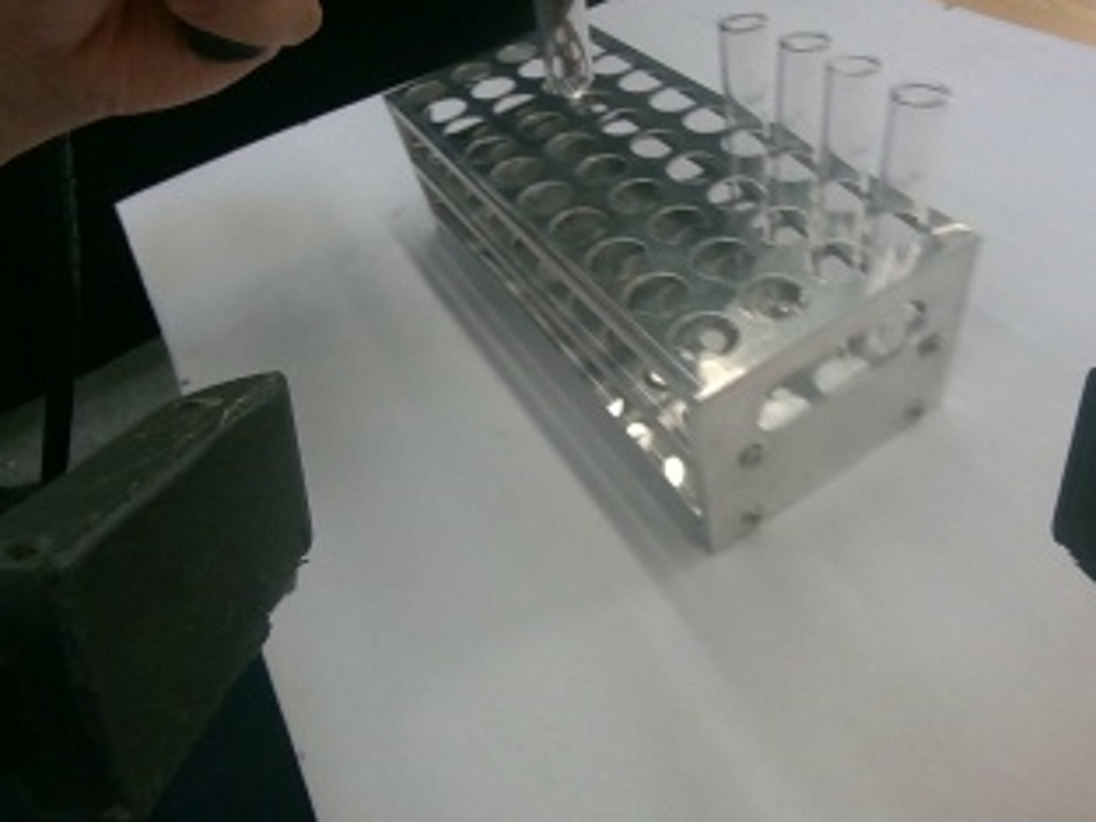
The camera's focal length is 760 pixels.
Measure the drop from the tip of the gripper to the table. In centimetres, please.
I'd estimate 12.7 cm.
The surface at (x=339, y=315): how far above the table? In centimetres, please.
Its height is 0.0 cm.
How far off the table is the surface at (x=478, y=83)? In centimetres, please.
It's 7.2 cm up.
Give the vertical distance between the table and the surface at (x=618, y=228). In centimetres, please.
Its height is 7.4 cm.
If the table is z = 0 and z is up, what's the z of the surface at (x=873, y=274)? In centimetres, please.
Its height is 7.3 cm.
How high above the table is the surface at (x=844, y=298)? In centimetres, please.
Its height is 7.3 cm.
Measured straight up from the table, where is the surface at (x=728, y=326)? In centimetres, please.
Its height is 7.2 cm.
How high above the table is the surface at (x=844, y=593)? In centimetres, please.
It's 0.0 cm up.
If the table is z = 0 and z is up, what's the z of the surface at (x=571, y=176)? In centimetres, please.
Its height is 7.4 cm.
